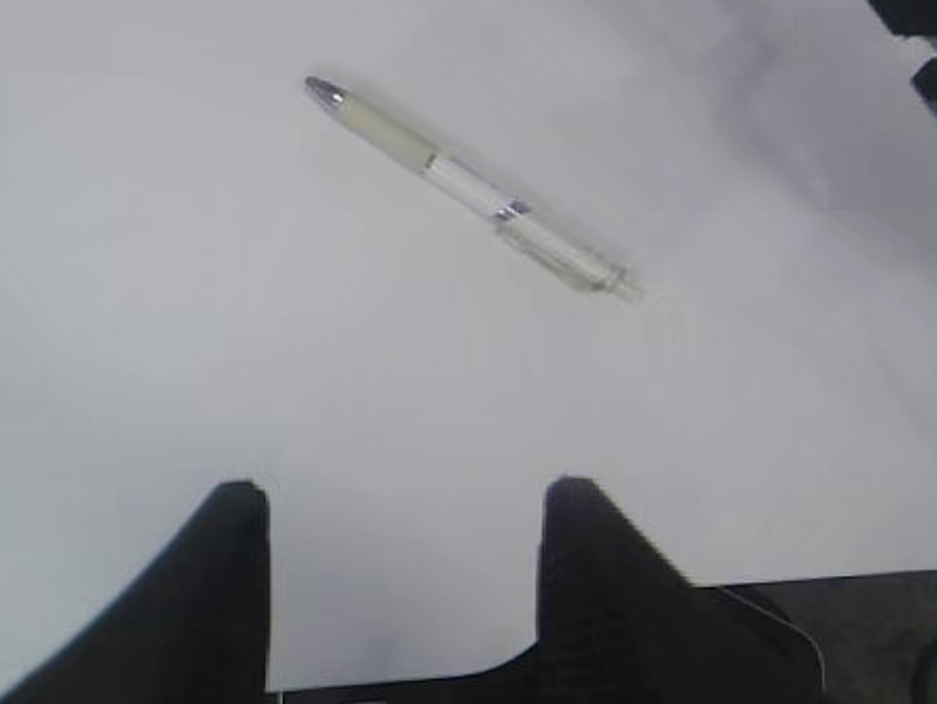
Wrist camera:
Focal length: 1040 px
**Question:** Where does the pen located at (521, 228) sit laterally compared with the fingertips?
a) left by 4.5cm b) right by 4.5cm
**Answer:** b

**Question:** I need the approach-axis distance from the fingertips to the pen located at (521, 228).
a) 13.0cm b) 26.5cm
**Answer:** b

